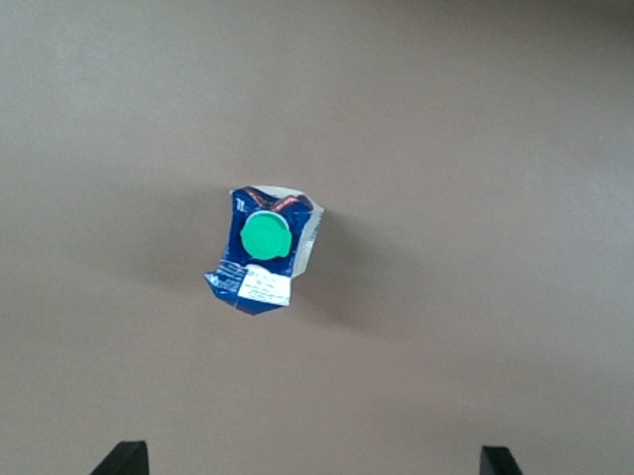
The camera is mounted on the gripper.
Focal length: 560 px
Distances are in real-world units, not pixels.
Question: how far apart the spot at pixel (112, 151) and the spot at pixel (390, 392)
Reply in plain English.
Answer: ~0.381m

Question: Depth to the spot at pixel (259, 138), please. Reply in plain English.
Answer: The camera is 0.581m from the spot at pixel (259, 138).

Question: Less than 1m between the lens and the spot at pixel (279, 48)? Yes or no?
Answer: Yes

